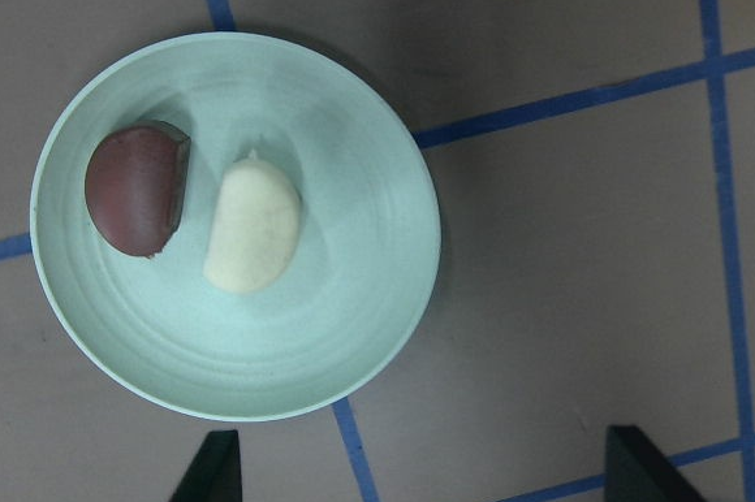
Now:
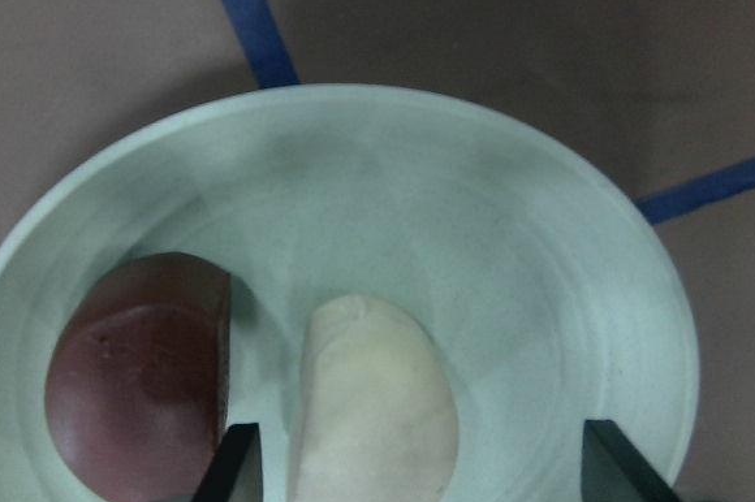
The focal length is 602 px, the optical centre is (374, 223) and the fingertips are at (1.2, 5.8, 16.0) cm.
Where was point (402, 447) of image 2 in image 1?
[264, 225]
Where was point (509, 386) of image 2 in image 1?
[345, 235]
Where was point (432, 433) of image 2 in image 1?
[282, 222]
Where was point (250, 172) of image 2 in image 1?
[207, 82]
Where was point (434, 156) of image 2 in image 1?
[304, 86]
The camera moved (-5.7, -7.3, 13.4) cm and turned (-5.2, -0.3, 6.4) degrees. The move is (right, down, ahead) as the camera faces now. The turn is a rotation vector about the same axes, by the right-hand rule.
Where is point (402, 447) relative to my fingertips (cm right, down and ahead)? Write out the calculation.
In image 1: (264, 225)
Lens distortion: small
With the camera's turn undone = (264, 225) rotated by (5.2, 0.3, -6.4) degrees = (265, 182)
Shift in y = 182 - 447 = -265 px
Pixels from centre = 182 - 223 = -41 px
Depth = (focal length × move down - pixels from centre × move ahead) / shift = (602 × (-7.3) - (-41) × 13.4) / (-265) = (-4394.6 - (-549.4)) / (-265) = -3845.2 / (-265) = 14.5 cm
Right of the camera = (x - centre x) × depth / focal length = (402 - 374) × 14.5 / 602 = 0.7 cm
Down from the camera = (y - centre y) × depth / focal length = (447 - 223) × 14.5 / 602 = 5.4 cm
Offset = (right, down, depth) - fingertips = (0.7, 5.4, 14.5) - (1.2, 5.8, 16.0) = (-0.5, -0.4, -1.5) cm
Between the fingers? yes
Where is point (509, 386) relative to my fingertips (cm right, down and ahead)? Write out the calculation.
In image 1: (345, 235)
Lens distortion: small
With the camera's turn undone = (345, 235) rotated by (5.2, 0.3, -6.4) degrees = (347, 183)
Shift in y = 183 - 386 = -203 px
Pixels from centre = 183 - 223 = -40 px
Depth = (focal length × move down - pixels from centre × move ahead) / shift = (602 × (-7.3) - (-40) × 13.4) / (-203) = (-4394.6 - (-536)) / (-203) = -3858.6 / (-203) = 19.0 cm
Right of the camera = (x - centre x) × depth / focal length = (509 - 374) × 19.0 / 602 = 4.3 cm
Down from the camera = (y - centre y) × depth / focal length = (386 - 223) × 19.0 / 602 = 5.1 cm
Offset = (right, down, depth) - fingertips = (4.3, 5.1, 19.0) - (1.2, 5.8, 16.0) = (3.1, -0.7, 3.0) cm
Between the fingers? no
